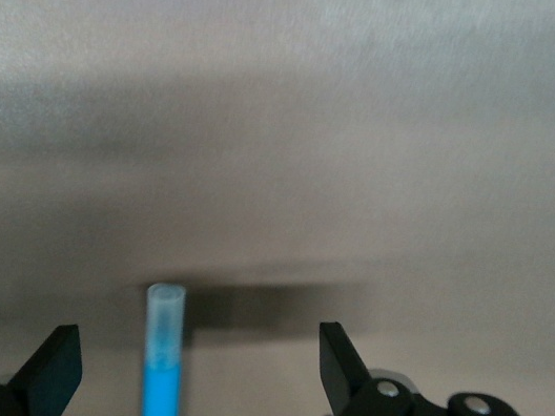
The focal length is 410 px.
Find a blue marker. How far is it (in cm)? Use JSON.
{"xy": [163, 328], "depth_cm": 17.5}
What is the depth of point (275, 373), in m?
0.184
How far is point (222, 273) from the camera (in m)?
0.172
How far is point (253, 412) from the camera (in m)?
0.191
